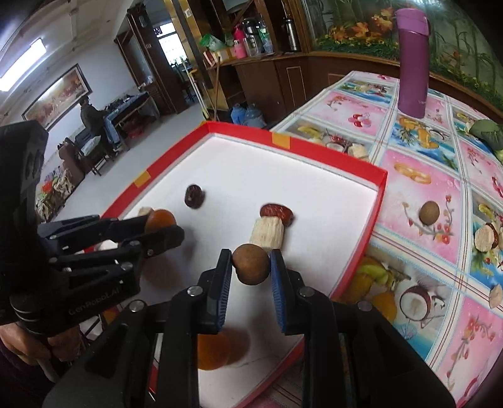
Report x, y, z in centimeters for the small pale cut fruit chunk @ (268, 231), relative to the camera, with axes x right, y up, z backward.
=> [1.4, -1.8, -14.2]
